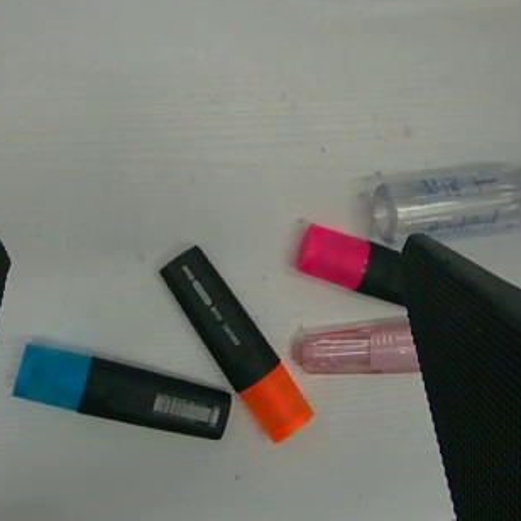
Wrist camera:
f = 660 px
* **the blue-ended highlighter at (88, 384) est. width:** 2.6 cm
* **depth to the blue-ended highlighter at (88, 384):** 31.3 cm
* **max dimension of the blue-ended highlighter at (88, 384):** 10.3 cm
